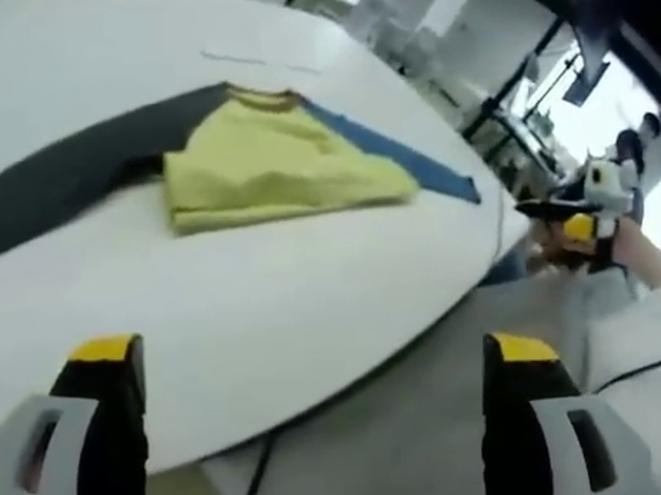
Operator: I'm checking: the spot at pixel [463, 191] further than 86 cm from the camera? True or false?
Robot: false
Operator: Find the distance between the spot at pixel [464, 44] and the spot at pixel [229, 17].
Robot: 476.5 cm
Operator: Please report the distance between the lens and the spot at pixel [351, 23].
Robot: 200.6 cm
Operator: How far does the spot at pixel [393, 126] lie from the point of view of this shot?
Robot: 62.2 cm
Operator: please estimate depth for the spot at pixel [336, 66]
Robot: 70.2 cm
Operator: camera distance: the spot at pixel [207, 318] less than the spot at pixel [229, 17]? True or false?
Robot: true
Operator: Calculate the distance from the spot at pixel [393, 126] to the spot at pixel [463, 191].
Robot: 21.1 cm
